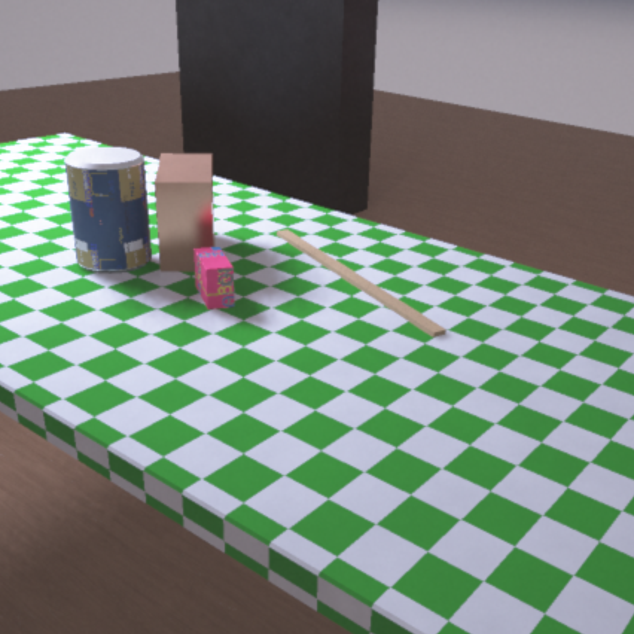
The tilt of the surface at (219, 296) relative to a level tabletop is 90°.
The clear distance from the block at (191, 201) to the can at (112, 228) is 0.010 m.
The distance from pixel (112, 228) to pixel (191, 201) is 0.079 m.
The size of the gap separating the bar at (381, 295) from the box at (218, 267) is 0.116 m.
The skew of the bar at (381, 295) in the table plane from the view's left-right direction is 60°.
